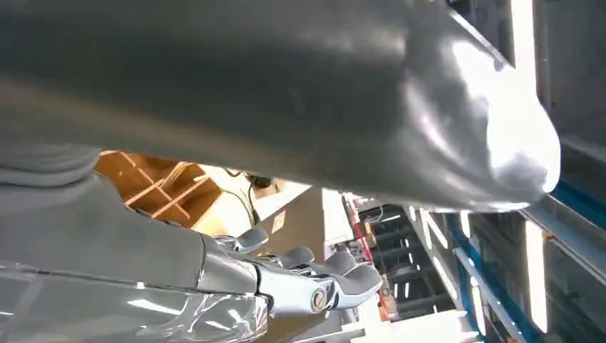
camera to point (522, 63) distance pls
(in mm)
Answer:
2403 millimetres.
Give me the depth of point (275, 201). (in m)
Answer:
0.861 metres.
